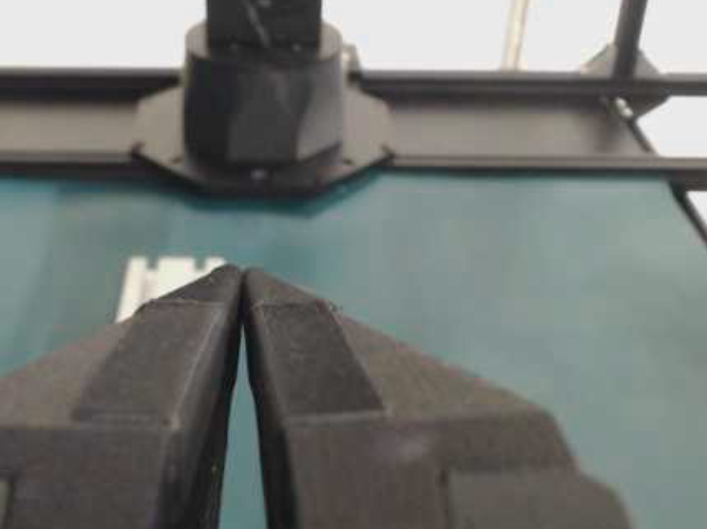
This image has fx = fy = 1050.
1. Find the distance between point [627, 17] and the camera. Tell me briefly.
Roughly 39.5 inches.
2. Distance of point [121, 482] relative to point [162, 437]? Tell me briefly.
Roughly 0.3 inches.
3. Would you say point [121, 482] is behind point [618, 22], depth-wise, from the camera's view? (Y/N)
N
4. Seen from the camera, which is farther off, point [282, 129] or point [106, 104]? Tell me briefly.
Point [106, 104], it's more distant.
